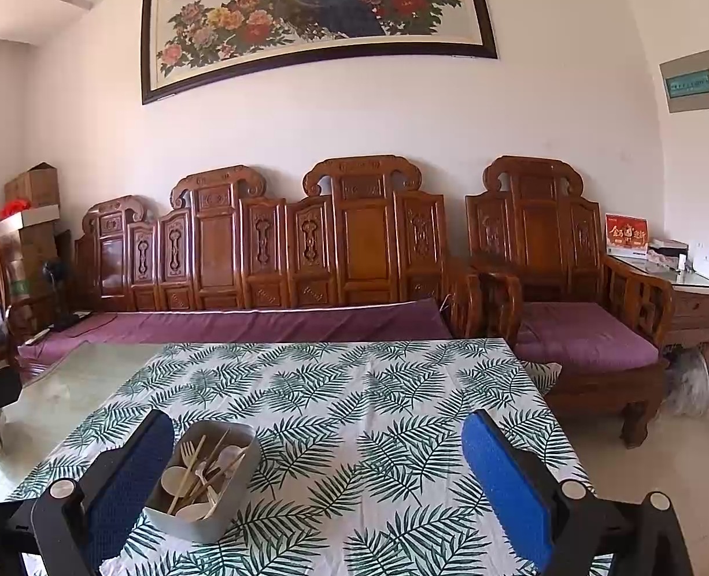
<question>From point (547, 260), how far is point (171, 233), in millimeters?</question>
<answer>1839 millimeters</answer>
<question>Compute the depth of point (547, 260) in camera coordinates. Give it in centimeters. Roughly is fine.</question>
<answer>146 centimeters</answer>
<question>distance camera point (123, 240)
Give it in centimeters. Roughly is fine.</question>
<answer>168 centimeters</answer>
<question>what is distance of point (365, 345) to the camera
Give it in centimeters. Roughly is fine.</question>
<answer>91 centimeters</answer>
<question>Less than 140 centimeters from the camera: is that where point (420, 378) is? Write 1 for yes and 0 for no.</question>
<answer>1</answer>
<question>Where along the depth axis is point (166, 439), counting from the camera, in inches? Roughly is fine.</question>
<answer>4 inches</answer>
